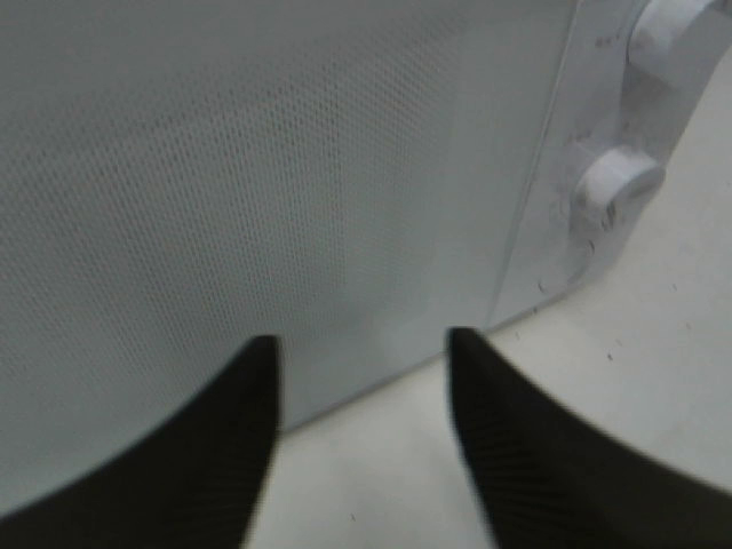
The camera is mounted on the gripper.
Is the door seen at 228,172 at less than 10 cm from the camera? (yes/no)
no

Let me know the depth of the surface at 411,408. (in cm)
approx. 29.6 cm

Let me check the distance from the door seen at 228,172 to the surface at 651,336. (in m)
approx. 0.275 m

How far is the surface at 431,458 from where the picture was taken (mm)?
approx. 278 mm

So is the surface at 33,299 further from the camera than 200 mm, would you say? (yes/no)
no

